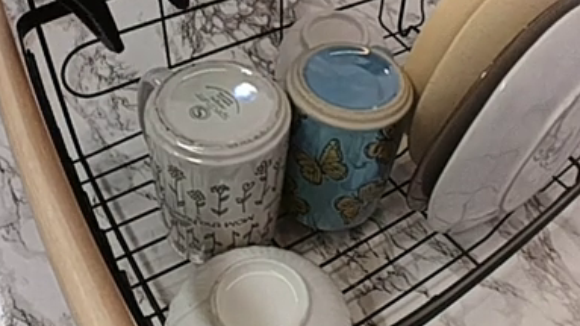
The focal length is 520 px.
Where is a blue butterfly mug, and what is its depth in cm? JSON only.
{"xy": [344, 128], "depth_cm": 30.5}
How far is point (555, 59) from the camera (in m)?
0.26
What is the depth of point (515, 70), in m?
0.26
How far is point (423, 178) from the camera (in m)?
0.31
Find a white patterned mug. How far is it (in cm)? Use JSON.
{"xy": [217, 150], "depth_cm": 28.3}
